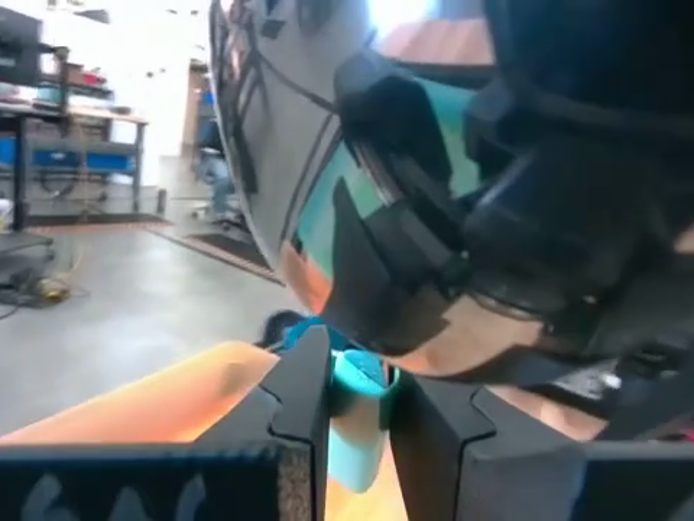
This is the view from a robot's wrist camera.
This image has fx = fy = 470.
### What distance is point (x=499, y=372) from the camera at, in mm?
67 mm

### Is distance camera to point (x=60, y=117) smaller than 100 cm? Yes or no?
no

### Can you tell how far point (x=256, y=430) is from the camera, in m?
0.060 m

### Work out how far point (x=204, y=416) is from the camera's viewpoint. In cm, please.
42.0 cm

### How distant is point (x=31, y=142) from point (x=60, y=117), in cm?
41.2 cm

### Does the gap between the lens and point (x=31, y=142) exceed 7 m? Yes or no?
no

